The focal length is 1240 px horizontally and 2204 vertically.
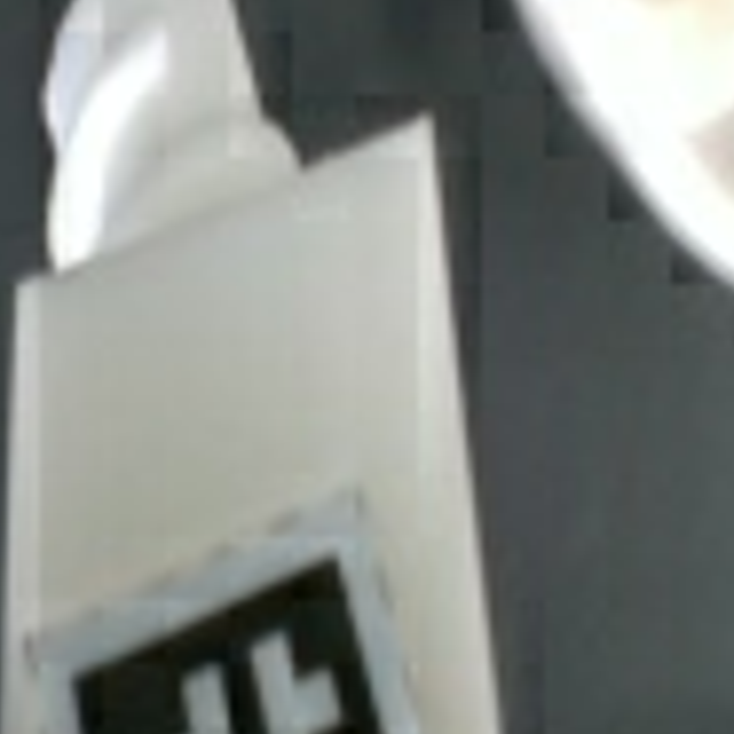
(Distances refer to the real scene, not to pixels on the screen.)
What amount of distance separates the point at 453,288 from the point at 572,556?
0.125 ft

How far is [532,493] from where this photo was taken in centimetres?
22.4

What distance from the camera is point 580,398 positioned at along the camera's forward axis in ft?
0.73

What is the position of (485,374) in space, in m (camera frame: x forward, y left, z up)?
(0.217, -0.020, -0.001)

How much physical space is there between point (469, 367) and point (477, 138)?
0.074 ft

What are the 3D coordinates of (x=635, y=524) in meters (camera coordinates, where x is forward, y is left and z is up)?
(0.231, -0.047, -0.016)

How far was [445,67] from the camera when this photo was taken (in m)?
0.20

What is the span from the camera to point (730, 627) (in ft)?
0.79

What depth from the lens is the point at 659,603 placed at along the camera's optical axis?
0.24 meters

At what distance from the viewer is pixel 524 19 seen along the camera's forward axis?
205 millimetres

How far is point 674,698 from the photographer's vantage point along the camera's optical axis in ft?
0.79

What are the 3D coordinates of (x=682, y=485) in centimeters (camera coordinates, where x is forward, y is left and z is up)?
(23.1, -5.5, -1.2)

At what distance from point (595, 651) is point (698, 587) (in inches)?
0.76

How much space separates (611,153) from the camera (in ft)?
0.70

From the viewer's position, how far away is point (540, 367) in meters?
0.22
